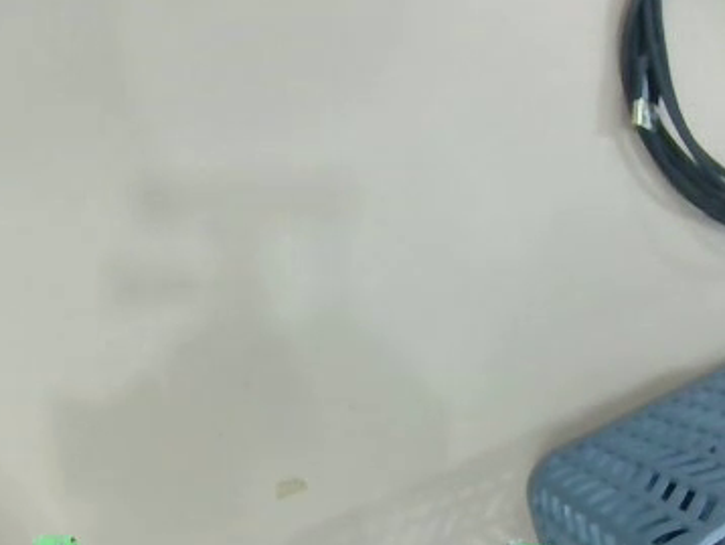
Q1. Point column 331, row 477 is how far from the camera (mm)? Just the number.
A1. 297

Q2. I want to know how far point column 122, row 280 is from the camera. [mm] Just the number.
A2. 277

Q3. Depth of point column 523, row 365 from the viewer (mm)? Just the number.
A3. 315

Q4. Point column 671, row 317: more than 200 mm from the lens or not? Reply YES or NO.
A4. YES

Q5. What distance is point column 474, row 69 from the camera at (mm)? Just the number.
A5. 306

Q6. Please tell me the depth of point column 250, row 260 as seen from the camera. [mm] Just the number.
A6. 288

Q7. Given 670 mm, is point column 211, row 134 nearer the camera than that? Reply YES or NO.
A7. YES

